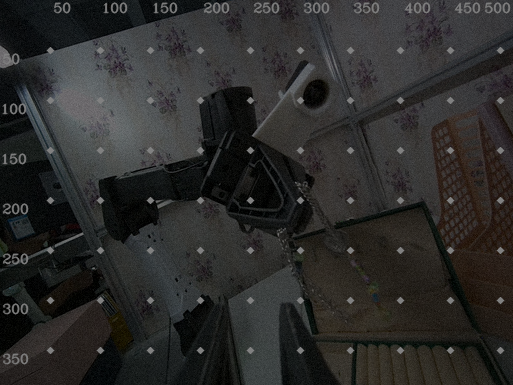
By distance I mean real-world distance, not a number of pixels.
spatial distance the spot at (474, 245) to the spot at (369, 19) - 67.9 cm.
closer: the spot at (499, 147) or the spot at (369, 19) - The spot at (499, 147).
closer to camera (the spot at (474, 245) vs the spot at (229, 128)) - The spot at (229, 128).
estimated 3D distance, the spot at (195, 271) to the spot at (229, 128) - 64.9 cm.
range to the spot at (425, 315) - 31.8 cm.
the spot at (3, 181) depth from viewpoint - 61.3 cm.
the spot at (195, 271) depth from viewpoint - 77.6 cm.
